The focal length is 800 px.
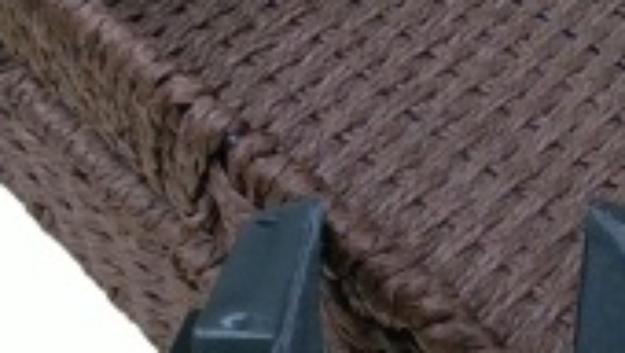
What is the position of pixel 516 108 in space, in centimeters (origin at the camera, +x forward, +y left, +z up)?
(24.7, -6.4, 2.1)

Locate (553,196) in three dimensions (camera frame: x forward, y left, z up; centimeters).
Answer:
(22.4, -6.9, -0.6)

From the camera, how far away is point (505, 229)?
0.716ft

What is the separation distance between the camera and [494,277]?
0.209 meters

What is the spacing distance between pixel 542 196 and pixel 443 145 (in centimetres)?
3.4

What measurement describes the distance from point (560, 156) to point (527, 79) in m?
0.033

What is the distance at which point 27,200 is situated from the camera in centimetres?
22.8

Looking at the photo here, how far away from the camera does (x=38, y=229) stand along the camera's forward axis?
0.246 m

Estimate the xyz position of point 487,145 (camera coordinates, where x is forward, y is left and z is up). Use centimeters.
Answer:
(23.8, -5.3, 0.9)

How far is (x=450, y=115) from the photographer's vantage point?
0.246 metres

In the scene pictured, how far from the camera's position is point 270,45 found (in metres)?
0.265

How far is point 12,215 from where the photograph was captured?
9.83 inches

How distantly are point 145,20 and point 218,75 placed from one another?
3.5cm

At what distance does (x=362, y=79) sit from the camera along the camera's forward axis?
0.257m

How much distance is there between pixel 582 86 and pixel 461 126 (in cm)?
4.4

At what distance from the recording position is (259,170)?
0.100 metres
